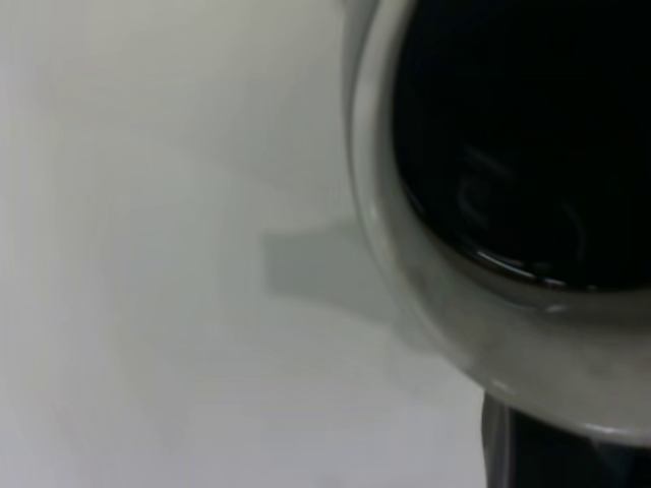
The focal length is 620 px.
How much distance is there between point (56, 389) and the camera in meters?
0.247

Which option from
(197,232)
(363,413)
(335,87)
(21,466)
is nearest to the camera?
(335,87)

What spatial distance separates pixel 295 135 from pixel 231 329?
7.7 cm

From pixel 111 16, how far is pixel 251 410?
0.144 meters

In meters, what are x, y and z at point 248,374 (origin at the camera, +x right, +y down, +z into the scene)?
(-0.031, 0.046, 0.231)

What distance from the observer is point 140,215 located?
20.8 cm

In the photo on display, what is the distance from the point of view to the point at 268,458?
248mm

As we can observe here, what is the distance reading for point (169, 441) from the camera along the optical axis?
0.251m

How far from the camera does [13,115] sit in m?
0.197

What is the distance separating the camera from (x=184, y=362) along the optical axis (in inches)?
9.17

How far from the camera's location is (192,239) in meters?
0.209

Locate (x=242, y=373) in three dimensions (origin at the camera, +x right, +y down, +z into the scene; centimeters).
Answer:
(-3.3, 4.5, 23.1)

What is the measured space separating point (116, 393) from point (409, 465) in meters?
0.116

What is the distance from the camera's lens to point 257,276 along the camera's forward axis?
0.693 ft

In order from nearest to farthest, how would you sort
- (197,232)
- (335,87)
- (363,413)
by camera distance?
(335,87), (197,232), (363,413)

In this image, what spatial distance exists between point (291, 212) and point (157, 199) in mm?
45

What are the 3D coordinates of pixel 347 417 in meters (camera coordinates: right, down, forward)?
(0.006, 0.062, 0.233)

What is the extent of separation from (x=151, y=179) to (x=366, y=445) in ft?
0.412

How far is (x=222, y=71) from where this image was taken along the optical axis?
182mm

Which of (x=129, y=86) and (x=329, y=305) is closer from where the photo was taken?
(x=129, y=86)

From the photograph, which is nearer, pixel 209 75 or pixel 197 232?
pixel 209 75

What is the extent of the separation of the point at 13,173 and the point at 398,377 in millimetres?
147

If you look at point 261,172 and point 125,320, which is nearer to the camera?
point 261,172
